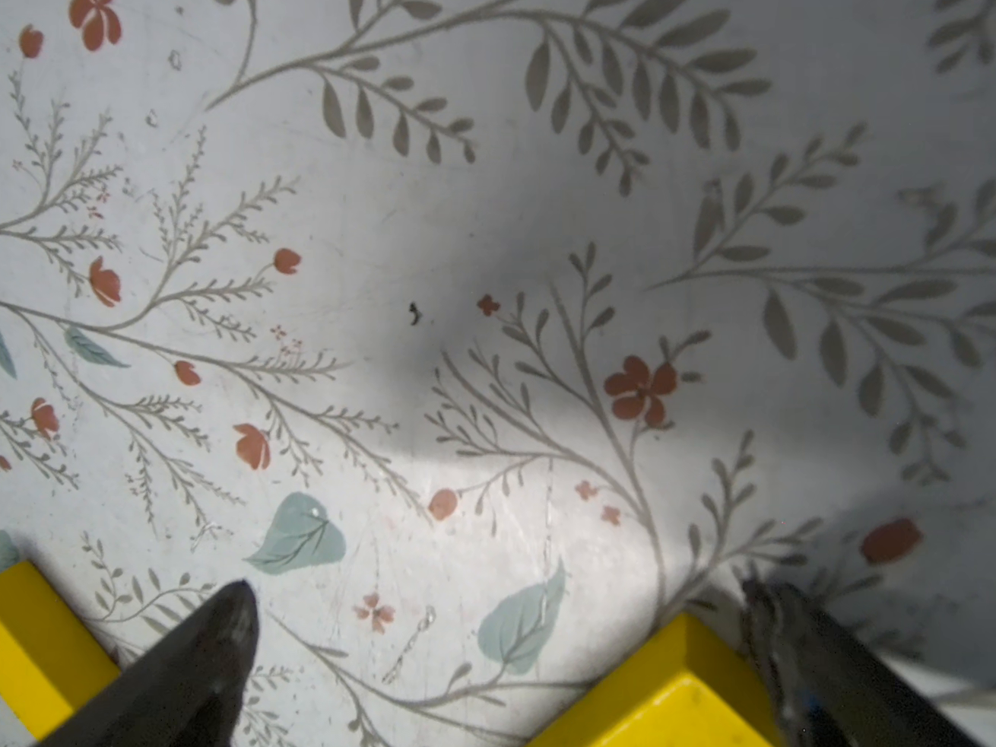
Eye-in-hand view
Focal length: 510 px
> How far to the left or right of where the gripper is pointing is the long yellow plastic brick at column 21, row 635 in centimeters?
Something like 15.2 centimeters left.
> Up or down from the gripper's aim in the wrist cam: how far to the long yellow plastic brick at column 21, row 635 in centimeters?
Go 6.1 centimeters down.
> How far forward until the jaws are level with the long yellow plastic brick at column 21, row 635 in centimeters?
About 3.5 centimeters along the axis.
